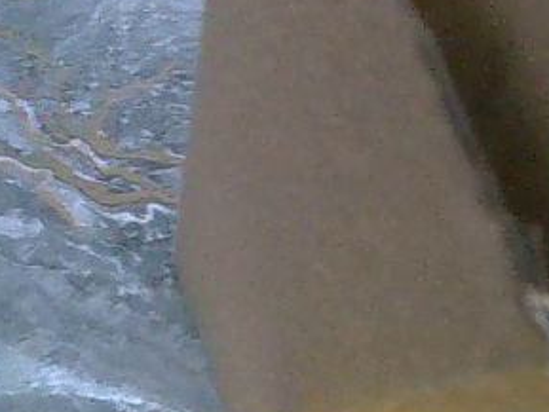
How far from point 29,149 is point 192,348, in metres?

0.058 metres

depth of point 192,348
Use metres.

0.164 metres

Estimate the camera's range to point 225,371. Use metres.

0.144 metres

